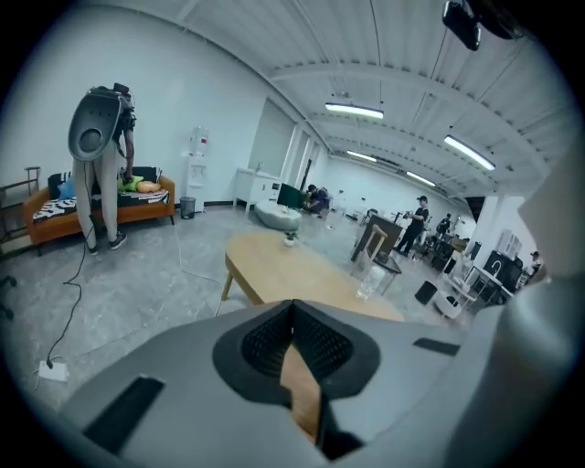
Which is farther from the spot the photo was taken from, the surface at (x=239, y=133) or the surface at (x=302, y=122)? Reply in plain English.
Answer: Looking at the surface at (x=239, y=133) and the surface at (x=302, y=122), the one further back is the surface at (x=302, y=122).
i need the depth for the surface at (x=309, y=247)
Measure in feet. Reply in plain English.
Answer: In camera coordinates, the surface at (x=309, y=247) has a depth of 6.4 feet.
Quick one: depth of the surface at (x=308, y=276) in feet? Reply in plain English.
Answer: The surface at (x=308, y=276) appears at a camera distance of 2.0 feet.
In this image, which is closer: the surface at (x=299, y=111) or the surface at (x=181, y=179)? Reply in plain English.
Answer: From the camera's viewpoint, the closer of the surface at (x=299, y=111) and the surface at (x=181, y=179) is the surface at (x=181, y=179).
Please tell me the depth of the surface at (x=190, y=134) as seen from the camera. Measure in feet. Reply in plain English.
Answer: The picture puts the surface at (x=190, y=134) at a depth of 4.9 feet.
